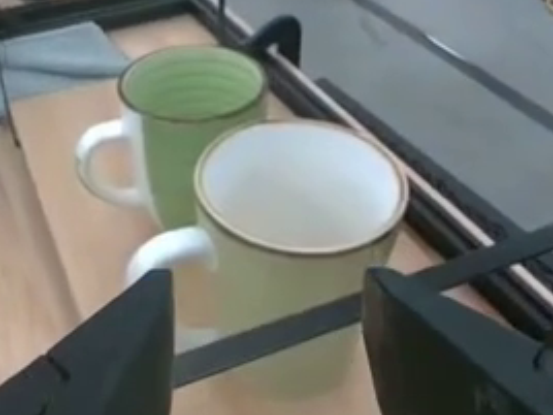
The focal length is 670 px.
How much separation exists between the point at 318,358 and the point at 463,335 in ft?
0.851

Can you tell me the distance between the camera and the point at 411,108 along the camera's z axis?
2273 mm

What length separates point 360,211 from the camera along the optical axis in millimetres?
299

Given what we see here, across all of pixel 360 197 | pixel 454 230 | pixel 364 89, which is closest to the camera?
pixel 360 197

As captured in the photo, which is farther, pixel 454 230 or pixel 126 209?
pixel 454 230

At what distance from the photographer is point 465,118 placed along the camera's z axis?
88.09 inches

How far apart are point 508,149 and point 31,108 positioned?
1821 millimetres

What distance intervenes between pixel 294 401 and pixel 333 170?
125 millimetres

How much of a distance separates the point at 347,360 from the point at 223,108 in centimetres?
15.6

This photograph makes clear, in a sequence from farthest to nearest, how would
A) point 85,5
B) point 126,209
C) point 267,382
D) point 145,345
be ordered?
point 85,5
point 126,209
point 267,382
point 145,345

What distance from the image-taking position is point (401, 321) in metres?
0.090

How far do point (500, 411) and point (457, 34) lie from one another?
109.64 inches

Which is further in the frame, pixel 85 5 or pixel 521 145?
pixel 521 145

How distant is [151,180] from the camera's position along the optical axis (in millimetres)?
390

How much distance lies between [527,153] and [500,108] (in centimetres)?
24.6

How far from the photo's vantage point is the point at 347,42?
2598 millimetres

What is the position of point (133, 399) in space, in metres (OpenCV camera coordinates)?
(-0.016, 0.021, 0.073)

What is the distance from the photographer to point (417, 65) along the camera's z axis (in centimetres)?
249.4

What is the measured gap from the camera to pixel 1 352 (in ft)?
1.365

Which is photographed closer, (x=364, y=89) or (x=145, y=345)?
(x=145, y=345)

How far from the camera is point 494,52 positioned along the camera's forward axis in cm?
257.0

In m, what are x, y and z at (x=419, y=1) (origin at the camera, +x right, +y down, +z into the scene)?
(0.602, -0.881, 2.886)

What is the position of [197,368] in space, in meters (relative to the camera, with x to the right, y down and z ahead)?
(-0.025, 0.049, 0.207)
